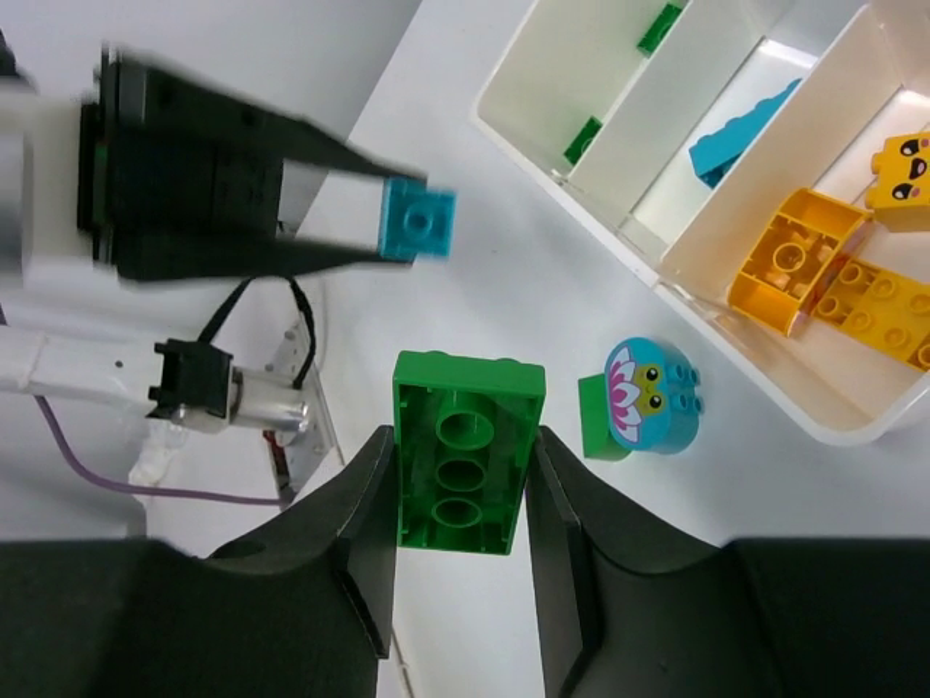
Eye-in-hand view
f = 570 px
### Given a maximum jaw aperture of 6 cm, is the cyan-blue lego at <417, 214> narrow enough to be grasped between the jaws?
Yes

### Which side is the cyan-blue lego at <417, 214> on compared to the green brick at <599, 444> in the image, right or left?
Left

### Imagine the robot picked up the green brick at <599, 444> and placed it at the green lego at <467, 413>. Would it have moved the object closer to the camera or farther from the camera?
Closer

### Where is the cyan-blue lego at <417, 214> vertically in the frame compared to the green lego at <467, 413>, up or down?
Up

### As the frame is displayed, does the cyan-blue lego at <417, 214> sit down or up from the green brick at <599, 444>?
Up

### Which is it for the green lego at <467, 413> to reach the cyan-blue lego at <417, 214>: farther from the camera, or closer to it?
Farther

